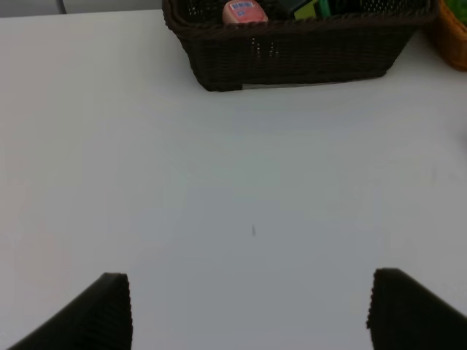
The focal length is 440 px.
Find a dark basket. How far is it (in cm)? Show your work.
Location: (292, 55)
Opposite edges: (182, 45), (405, 45)
Span in pixels = 405 - 182 = 223 px
Real span: about 25.5 cm
Distance from the camera = focal length * real span / span in pixels = 440 * 25.5 / 223 = 50.3 cm
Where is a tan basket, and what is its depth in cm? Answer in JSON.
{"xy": [454, 37], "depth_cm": 54.7}
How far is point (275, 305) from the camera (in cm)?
38.8
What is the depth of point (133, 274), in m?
0.405
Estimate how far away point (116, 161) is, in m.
0.483
